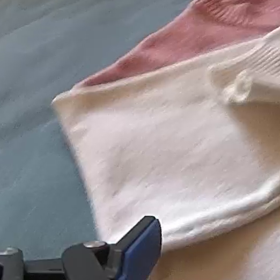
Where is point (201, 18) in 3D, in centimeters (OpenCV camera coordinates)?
(4.9, -10.1, 31.8)

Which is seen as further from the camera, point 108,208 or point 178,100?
point 178,100

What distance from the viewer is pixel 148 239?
0.13 metres

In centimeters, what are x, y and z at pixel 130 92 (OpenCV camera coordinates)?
(-0.7, -3.4, 29.2)

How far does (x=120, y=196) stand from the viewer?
0.24 metres

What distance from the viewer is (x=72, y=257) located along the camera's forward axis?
0.326 feet

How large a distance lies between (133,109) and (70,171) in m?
0.06

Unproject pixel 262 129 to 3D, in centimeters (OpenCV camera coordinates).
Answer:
(7.6, -0.6, 24.1)

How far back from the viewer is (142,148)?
26.1 centimetres

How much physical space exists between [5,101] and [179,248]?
0.21 m

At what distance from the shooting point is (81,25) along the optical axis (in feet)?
1.24

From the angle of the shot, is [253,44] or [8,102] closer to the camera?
[253,44]

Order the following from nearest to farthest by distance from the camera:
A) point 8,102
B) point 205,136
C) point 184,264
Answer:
point 184,264, point 205,136, point 8,102

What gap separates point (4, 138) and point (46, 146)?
0.155 feet

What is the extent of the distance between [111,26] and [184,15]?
0.08 meters

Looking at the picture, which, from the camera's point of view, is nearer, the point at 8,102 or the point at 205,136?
the point at 205,136

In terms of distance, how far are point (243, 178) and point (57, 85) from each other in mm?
183

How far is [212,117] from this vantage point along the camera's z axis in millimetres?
260

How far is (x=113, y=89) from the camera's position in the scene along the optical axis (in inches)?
11.59

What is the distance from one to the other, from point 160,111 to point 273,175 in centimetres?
9.2

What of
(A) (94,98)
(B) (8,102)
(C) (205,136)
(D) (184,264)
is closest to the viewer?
(D) (184,264)

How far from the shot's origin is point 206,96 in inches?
10.67

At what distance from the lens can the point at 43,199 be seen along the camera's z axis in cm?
27.3
